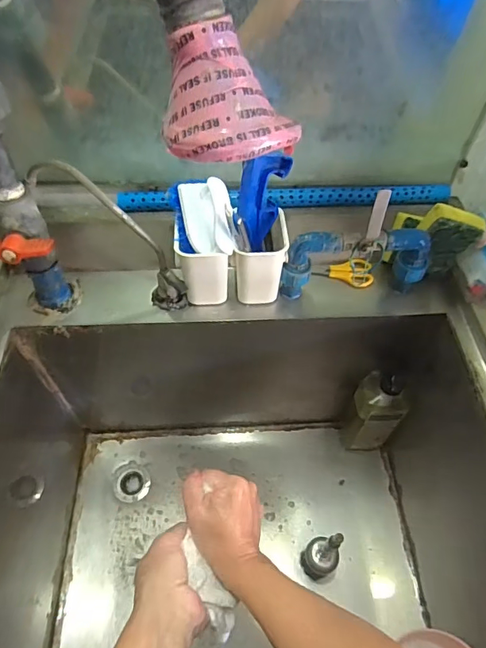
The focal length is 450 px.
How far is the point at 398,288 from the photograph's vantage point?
2.183 feet

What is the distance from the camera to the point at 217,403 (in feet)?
3.183

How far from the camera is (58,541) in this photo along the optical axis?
823mm

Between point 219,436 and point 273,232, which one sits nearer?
point 273,232

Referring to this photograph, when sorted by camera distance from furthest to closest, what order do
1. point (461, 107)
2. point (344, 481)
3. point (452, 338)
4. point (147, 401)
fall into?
point (147, 401) → point (344, 481) → point (452, 338) → point (461, 107)

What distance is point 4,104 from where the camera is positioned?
18.42 inches

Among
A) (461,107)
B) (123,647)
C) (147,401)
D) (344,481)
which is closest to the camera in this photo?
(123,647)

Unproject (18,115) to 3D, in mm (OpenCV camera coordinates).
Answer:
(-282, -263, 561)

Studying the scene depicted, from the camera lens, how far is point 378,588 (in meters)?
0.806

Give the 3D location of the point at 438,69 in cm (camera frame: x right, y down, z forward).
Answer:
(23.2, -30.3, 52.4)

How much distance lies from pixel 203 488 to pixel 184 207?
32.5cm

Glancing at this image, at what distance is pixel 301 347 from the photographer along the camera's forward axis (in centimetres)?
94.0

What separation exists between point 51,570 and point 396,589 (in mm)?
607

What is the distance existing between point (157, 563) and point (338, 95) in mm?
557

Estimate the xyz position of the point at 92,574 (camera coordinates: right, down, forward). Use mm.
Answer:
(-265, 442, 805)

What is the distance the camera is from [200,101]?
19.9cm

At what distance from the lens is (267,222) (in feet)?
1.929

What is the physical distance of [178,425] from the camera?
96.4 cm

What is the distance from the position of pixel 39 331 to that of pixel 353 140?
0.512 m

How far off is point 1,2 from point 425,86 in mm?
514

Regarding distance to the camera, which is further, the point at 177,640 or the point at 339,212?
the point at 339,212

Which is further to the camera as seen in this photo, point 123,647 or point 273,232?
point 273,232

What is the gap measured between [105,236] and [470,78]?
1.721 feet
